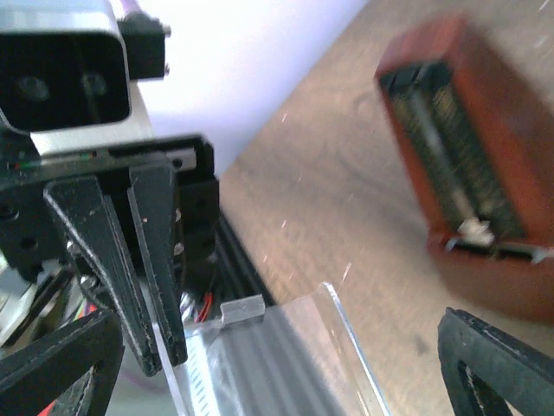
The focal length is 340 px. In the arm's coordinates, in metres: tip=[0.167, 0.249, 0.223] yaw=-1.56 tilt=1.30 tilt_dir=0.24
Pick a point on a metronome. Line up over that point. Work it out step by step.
Metronome: pixel (473, 129)
Going straight down, the gripper lands: below the image
Error right in the image ~ 0.072 m
Error up in the image ~ 0.093 m
Image right, in the arm's axes = (cos(yaw), sin(yaw)) = (cos(-1.56), sin(-1.56)) = (0.011, -1.000)
Image up, in the arm's axes = (-sin(yaw), cos(yaw)) = (1.000, 0.011)
Move = error right * image right + error up * image up = 0.072 * (0.011, -1.000) + 0.093 * (1.000, 0.011) = (0.094, -0.071) m
Target = tip + move = (0.167, 0.249) + (0.094, -0.071) = (0.261, 0.178) m
Length of the move = sqrt(0.094**2 + (-0.071)**2) = 0.118 m
Lined up already (within 0.02 m)? 0.118 >= 0.02, so no
